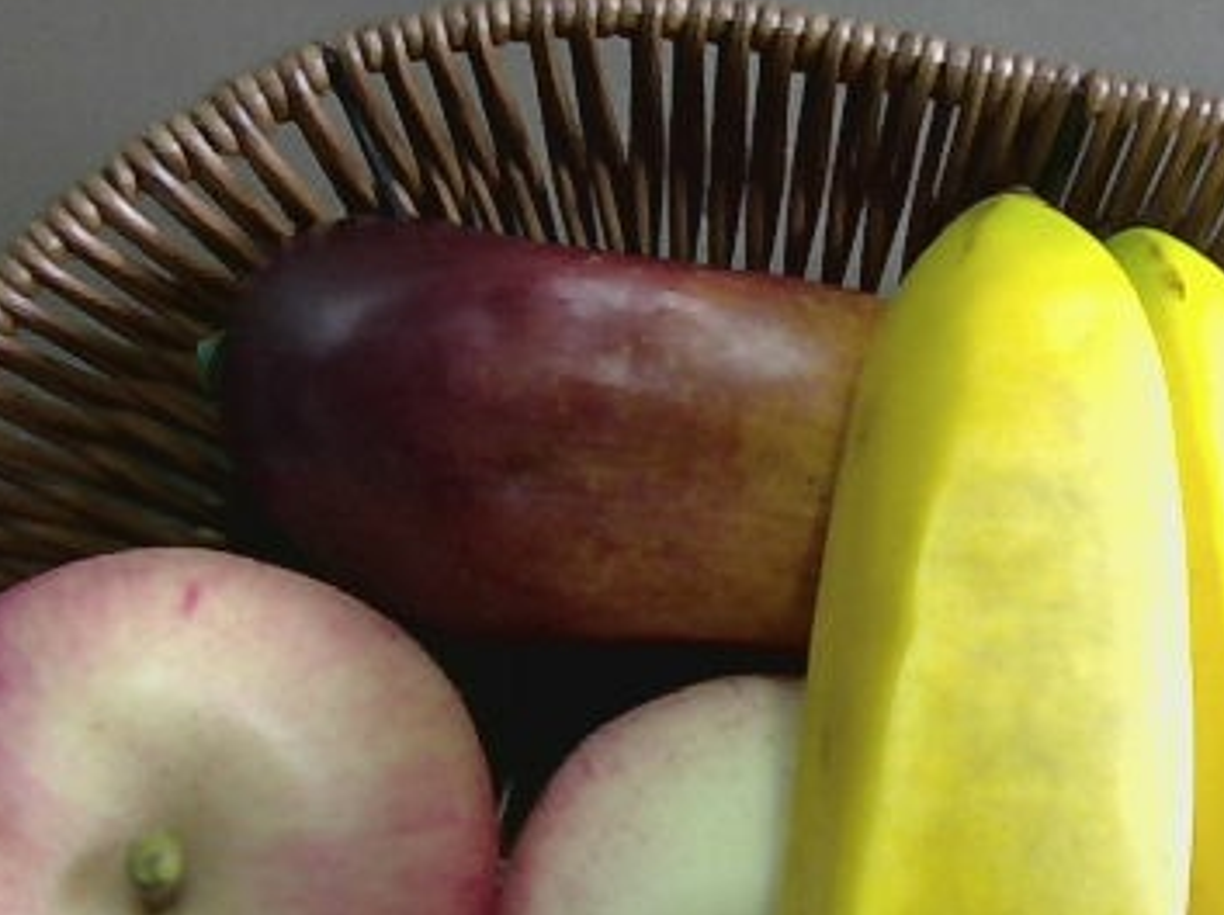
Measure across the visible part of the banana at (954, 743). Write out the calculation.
Real size ≈ 4.1 cm
Opposite edges: (806, 717), (1192, 785)
Size in the image = √((1192 - 806)² + (785 - 717)²) = 392 px
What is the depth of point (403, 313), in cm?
20.5
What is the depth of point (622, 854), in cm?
18.2
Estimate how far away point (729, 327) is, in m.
0.207
